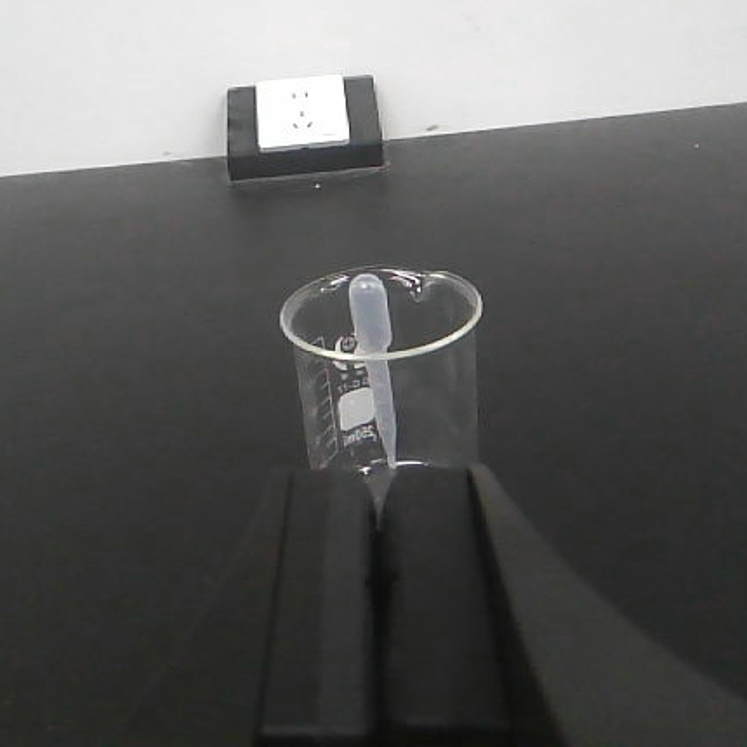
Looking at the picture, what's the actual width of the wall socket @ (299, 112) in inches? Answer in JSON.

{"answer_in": 3}

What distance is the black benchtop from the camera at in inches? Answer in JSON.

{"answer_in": 18}

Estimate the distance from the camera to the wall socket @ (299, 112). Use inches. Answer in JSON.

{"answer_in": 32}

